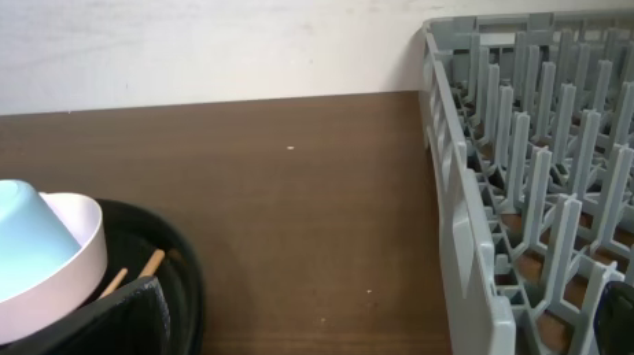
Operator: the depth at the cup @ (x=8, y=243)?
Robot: 284 mm.
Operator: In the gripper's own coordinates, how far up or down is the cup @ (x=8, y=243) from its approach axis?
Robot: Down by 109 mm.
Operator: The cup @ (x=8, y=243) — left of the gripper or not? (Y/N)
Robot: Y.
